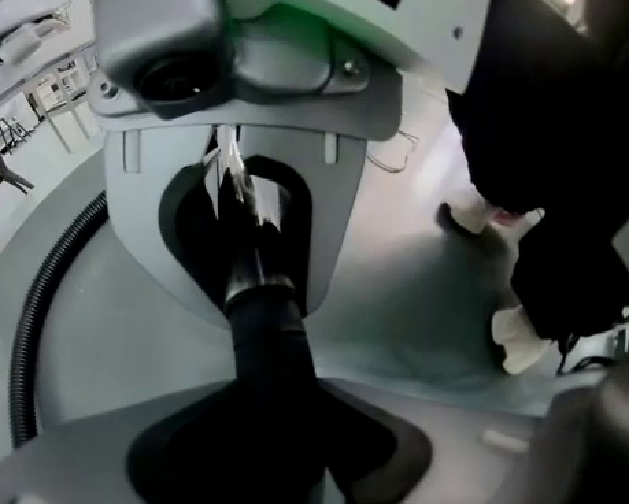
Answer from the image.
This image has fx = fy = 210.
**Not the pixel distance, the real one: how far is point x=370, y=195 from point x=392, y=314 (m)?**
~0.217 m

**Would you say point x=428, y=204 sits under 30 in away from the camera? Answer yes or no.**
yes

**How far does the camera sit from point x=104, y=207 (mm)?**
That's 229 mm.

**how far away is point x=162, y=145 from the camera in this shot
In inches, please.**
2.4 in, roughly.

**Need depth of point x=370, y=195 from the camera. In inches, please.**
Roughly 14.7 in.

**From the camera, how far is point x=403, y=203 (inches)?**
Approximately 15.1 in.

